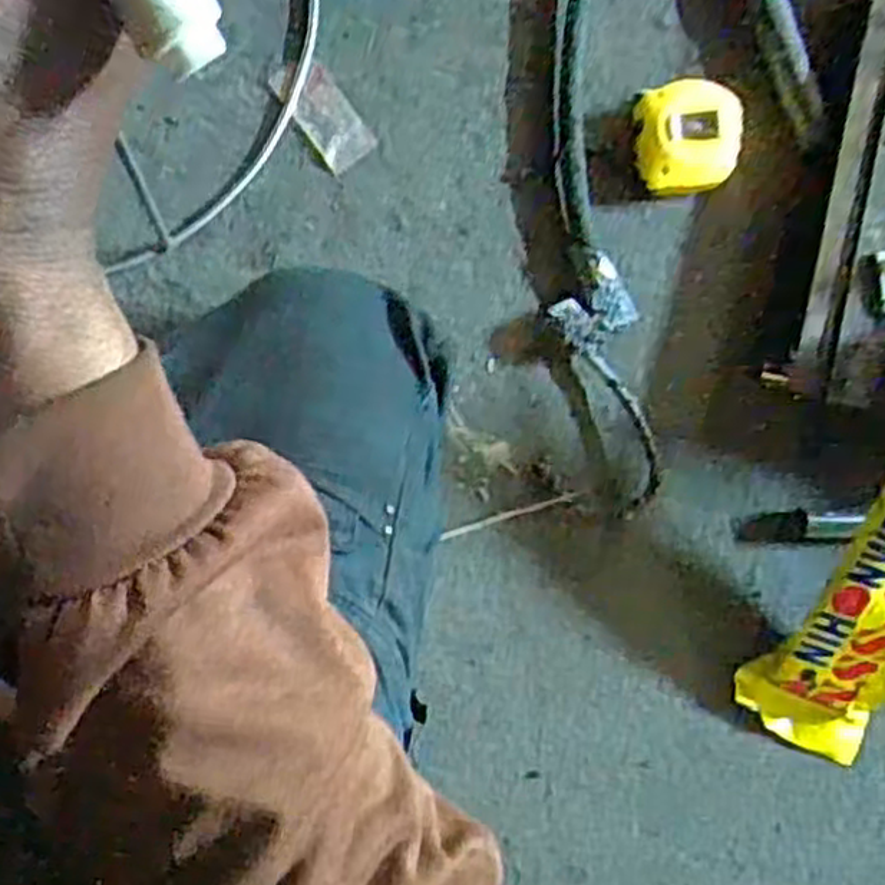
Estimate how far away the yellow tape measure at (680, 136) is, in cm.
68.1
